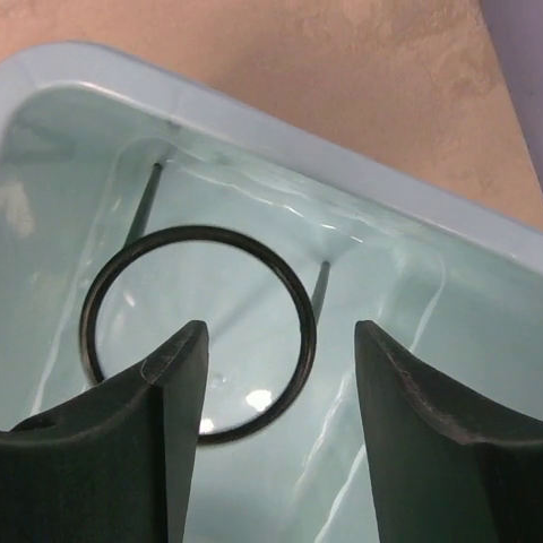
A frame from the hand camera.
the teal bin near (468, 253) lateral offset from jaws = Right: 2.5 inches
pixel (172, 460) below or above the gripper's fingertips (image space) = Below
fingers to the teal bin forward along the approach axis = 1.1 inches
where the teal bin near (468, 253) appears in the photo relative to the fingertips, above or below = Above
